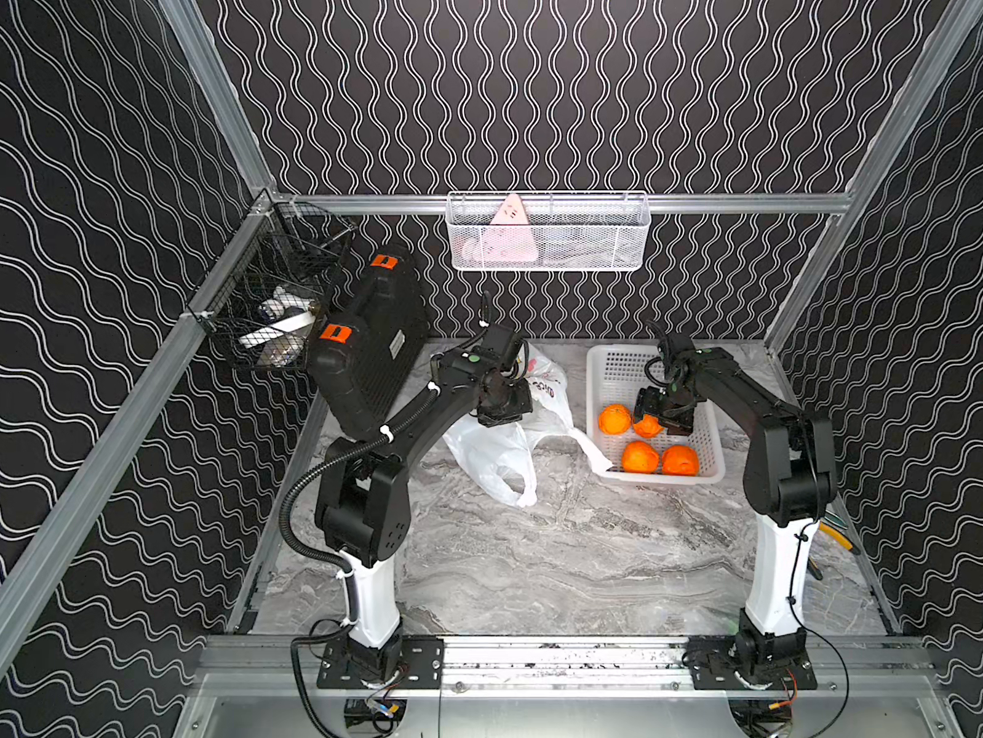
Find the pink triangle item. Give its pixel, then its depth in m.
(509, 237), 0.880 m
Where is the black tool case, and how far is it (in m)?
(362, 360), 0.898 m
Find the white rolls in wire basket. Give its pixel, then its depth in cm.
(287, 317), 76.4 cm
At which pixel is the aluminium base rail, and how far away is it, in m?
(470, 665), 0.771 m
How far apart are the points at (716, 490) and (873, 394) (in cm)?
35.1
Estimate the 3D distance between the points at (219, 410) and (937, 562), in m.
1.230
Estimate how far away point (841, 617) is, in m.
0.808
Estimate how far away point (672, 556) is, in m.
0.878
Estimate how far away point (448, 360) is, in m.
0.654
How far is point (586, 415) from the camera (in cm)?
95.4
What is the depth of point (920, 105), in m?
0.793
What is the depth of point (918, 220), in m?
0.789
